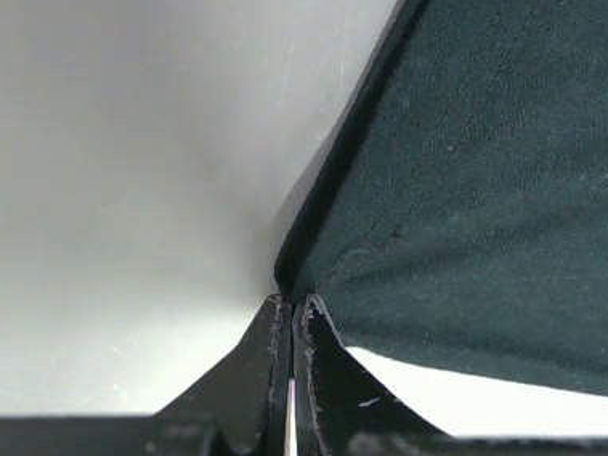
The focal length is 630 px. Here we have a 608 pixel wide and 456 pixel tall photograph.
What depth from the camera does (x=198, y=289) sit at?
148 mm

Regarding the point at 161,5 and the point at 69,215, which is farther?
the point at 69,215

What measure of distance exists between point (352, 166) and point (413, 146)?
0.014 metres

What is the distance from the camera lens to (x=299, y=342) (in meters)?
0.112

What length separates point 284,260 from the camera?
14.7 centimetres

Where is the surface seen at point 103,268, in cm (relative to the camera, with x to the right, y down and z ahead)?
(-4.5, 0.9, 14.0)

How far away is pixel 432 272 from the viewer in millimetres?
153

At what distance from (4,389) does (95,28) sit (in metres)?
0.096

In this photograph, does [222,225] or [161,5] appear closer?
[161,5]

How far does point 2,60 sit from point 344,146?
0.220 feet

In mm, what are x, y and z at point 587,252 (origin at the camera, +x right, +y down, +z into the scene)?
(72, 6, 161)

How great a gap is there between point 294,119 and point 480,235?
2.14 inches

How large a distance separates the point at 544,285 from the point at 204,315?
3.45 inches

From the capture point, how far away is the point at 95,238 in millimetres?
135

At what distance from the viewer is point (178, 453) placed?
0.109ft

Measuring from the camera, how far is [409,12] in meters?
0.118

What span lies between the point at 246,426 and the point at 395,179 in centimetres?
7.6

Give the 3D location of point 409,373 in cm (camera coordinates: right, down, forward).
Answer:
(2.9, 4.0, 17.4)

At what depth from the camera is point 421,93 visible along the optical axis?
0.128 metres

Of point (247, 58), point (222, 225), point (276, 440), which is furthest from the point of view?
point (222, 225)

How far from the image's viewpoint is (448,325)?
16.5 cm

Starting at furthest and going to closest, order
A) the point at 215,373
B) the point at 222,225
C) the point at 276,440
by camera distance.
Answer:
1. the point at 222,225
2. the point at 215,373
3. the point at 276,440
